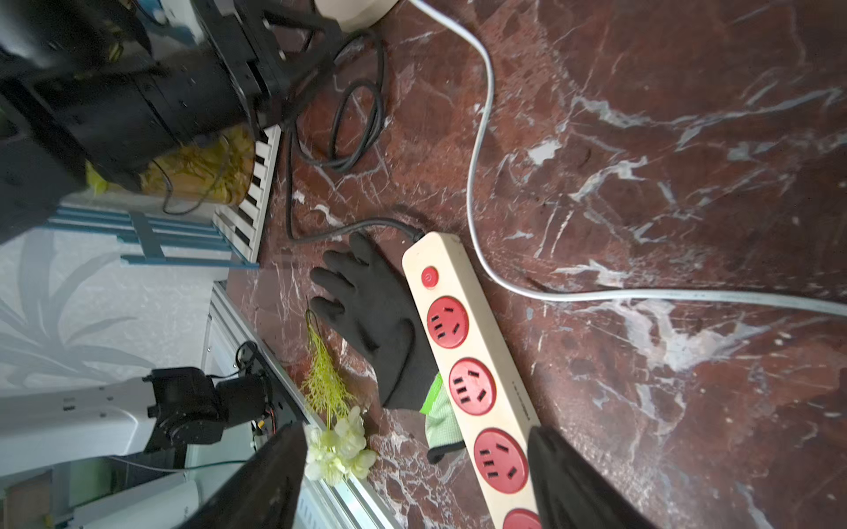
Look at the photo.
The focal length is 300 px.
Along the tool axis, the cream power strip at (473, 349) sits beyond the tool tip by 101 millimeters.
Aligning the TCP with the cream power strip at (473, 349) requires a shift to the right.
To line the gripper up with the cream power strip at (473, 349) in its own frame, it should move 40 millimeters right and 54 millimeters down.
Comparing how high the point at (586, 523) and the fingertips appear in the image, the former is lower.
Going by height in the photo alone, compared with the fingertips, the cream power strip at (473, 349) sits higher.
